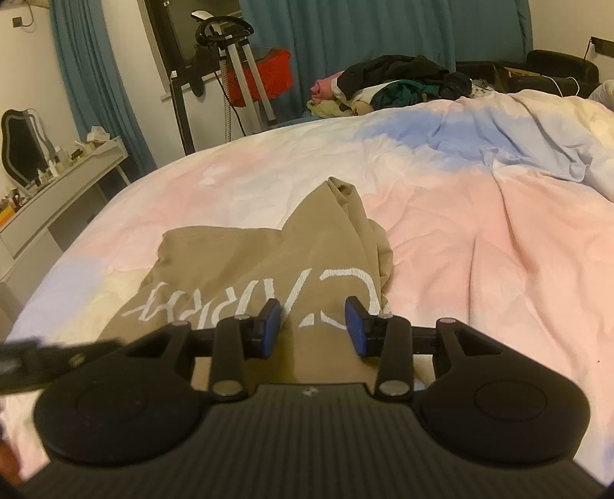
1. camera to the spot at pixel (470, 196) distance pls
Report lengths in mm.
276 millimetres from the camera.
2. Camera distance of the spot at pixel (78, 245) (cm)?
Around 42.7 centimetres.
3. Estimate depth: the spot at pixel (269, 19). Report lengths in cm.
Roughly 116.1 centimetres from the viewpoint.
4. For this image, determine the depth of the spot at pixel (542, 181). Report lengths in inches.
Roughly 10.3 inches from the viewpoint.
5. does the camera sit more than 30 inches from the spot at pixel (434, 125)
No
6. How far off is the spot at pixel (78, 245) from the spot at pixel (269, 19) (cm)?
About 140.2 centimetres.
